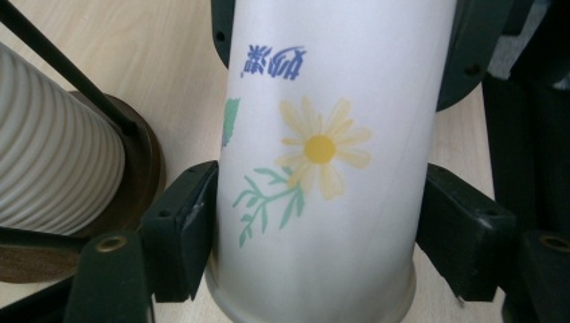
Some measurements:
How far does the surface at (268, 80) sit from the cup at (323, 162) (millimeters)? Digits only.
19
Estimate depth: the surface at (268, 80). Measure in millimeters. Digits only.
55
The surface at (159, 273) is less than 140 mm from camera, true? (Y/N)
Y
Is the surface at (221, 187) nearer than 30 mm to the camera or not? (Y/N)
N
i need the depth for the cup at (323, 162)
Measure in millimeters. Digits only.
54
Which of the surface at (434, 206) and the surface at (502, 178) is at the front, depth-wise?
surface at (434, 206)
